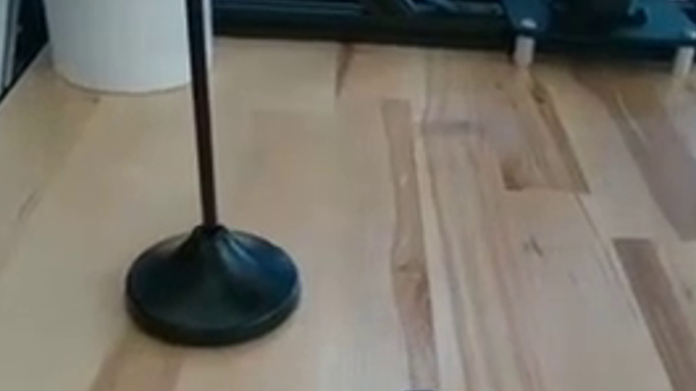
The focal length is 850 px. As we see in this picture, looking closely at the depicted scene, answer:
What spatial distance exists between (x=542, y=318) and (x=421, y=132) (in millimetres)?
165

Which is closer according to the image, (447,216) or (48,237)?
(48,237)

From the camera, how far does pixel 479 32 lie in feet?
1.892

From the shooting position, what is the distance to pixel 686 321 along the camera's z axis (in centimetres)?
34.2

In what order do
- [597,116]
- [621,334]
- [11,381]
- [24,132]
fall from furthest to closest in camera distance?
1. [597,116]
2. [24,132]
3. [621,334]
4. [11,381]

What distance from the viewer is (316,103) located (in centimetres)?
50.0

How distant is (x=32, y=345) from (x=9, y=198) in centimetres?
10.7

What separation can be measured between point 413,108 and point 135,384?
0.261 metres

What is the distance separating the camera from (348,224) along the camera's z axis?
393 millimetres

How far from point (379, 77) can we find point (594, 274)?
218mm

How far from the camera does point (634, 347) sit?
328mm

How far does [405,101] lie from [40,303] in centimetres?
25.3

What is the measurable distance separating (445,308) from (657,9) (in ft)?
1.158

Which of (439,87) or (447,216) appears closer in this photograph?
(447,216)

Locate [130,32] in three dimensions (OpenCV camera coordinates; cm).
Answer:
(-11.9, -8.8, 48.2)

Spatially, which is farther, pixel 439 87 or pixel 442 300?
pixel 439 87

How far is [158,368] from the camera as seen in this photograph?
1.006ft

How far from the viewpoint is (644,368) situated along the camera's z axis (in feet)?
1.042

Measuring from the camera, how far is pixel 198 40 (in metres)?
0.288

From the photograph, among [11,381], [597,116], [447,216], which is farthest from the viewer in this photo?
[597,116]

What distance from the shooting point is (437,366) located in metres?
0.314

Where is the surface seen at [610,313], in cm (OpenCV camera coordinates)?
(10.9, 4.9, 34.5)

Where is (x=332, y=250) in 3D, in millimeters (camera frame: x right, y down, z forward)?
(-6, 25, 376)
